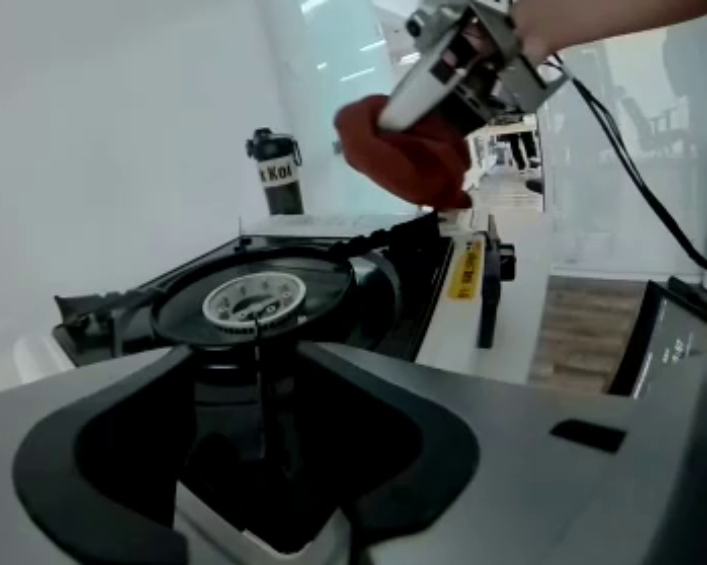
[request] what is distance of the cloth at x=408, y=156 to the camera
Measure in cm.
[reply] 24.3cm.
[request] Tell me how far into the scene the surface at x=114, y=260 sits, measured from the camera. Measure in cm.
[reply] 79.2cm.
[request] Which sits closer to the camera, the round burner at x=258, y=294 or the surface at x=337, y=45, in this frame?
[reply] The round burner at x=258, y=294.
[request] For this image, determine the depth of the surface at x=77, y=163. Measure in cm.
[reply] 61.6cm.
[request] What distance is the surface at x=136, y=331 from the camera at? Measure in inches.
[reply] 6.0in.
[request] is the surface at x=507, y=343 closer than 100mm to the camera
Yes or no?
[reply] No.
